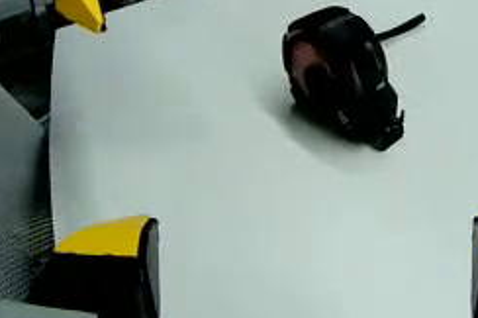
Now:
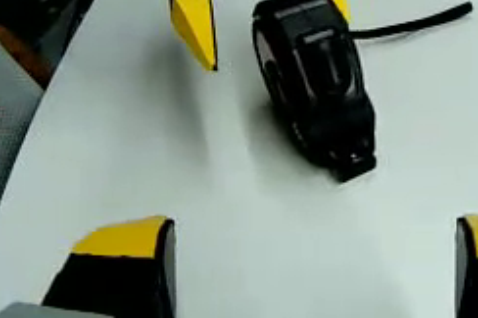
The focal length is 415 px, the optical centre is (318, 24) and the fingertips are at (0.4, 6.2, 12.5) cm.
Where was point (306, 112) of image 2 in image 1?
[350, 101]
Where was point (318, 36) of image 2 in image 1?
[363, 38]
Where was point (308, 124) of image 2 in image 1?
[352, 110]
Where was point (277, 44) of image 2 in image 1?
[324, 49]
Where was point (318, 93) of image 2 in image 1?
[364, 83]
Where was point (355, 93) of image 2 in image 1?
[385, 82]
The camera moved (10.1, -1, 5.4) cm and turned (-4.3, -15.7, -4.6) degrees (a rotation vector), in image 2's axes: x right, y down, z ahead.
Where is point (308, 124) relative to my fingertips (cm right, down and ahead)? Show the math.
Match in image 1: (352, 110)
Lens distortion: small
Without the rotation = (352, 110) rotated by (4.3, 15.7, 4.6) degrees = (465, 89)
Disparity in x = 465 - 308 = 157 px
Pixels from centre = 465 - 318 = 147 px
Depth = (focal length * move right - pixels from centre * move ahead) / disparity = (415 * 10.1 - 147 * 5.4) / 157 = (4191.5 - 793.8) / 157 = 3397.7 / 157 = 21.6 cm
Right of the camera = (x - centre x) * depth / focal length = (308 - 318) * 21.6 / 415 = -0.5 cm
Down from the camera = (y - centre y) * depth / focal length = (124 - 24) * 21.6 / 415 = 5.2 cm
From the fingertips = (right, down, depth) - fingertips = (-0.5, 5.2, 21.6) - (0.4, 6.2, 12.5) = (-0.9, -1.0, 9.1) cm
Between the fingers? no
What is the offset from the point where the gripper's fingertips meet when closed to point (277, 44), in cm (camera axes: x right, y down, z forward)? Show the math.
Match in image 1: (324, 49)
Lens distortion: small
Without the rotation = (324, 49) rotated by (4.3, 15.7, 4.6) degrees = (440, 23)
Disparity in x = 440 - 277 = 163 px
Pixels from centre = 440 - 318 = 122 px
Depth = (focal length * move right - pixels from centre * move ahead) / disparity = (415 * 10.1 - 122 * 5.4) / 163 = (4191.5 - 658.8) / 163 = 3532.7 / 163 = 21.7 cm
Right of the camera = (x - centre x) * depth / focal length = (277 - 318) * 21.7 / 415 = -2.1 cm
Down from the camera = (y - centre y) * depth / focal length = (44 - 24) * 21.7 / 415 = 1.0 cm
From the fingertips = (right, down, depth) - fingertips = (-2.1, 1.0, 21.7) - (0.4, 6.2, 12.5) = (-2.5, -5.2, 9.2) cm
Between the fingers? no
